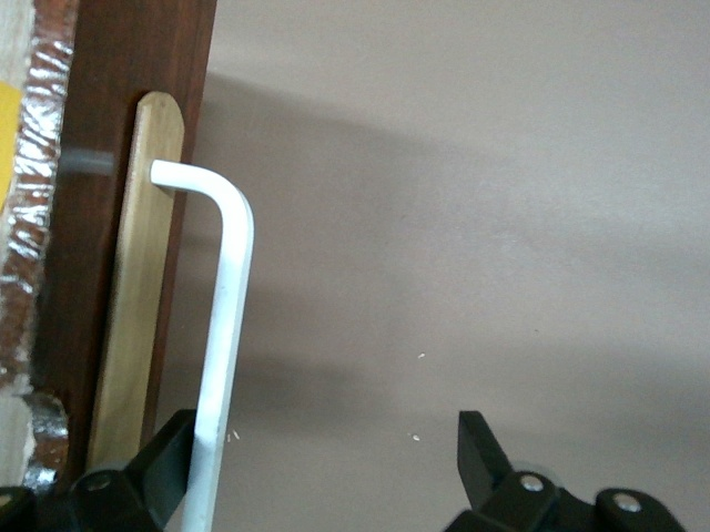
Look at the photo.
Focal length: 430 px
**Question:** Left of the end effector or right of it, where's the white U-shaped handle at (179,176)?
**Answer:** left

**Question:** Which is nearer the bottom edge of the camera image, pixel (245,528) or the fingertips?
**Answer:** pixel (245,528)

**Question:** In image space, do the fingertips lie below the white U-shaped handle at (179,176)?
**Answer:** yes

